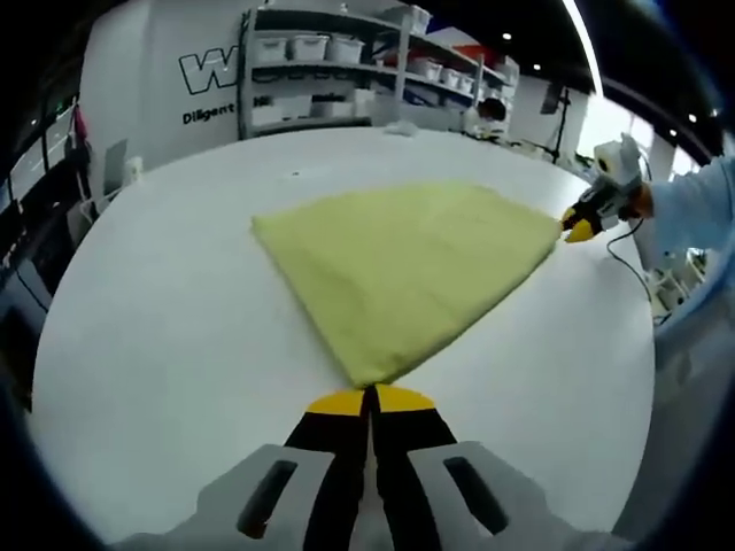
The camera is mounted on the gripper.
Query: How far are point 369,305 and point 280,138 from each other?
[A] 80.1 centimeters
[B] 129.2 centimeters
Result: A
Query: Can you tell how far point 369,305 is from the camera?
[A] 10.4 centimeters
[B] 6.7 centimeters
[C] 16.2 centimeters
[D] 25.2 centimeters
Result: C
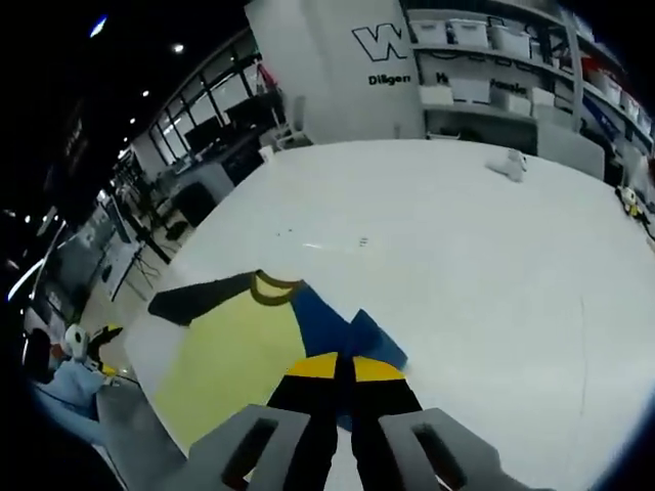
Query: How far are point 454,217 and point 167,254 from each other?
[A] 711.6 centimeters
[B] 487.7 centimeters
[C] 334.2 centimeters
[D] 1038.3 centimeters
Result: C
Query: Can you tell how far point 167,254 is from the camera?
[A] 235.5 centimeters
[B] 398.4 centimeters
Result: A
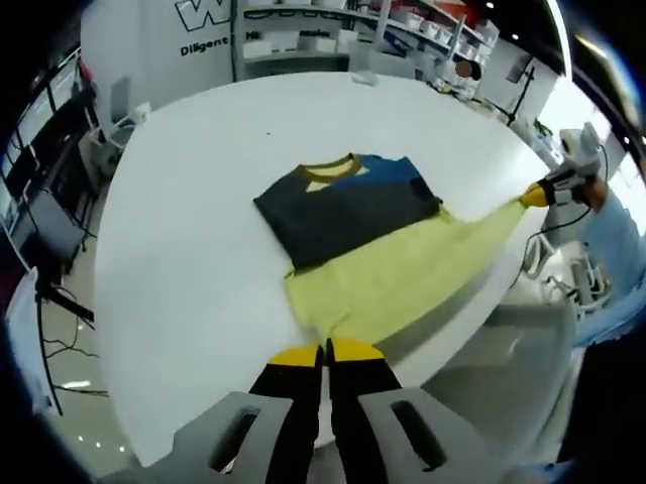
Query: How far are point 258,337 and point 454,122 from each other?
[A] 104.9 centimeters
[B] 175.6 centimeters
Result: A
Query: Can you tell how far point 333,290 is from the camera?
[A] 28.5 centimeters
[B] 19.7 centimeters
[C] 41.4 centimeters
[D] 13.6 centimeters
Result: A
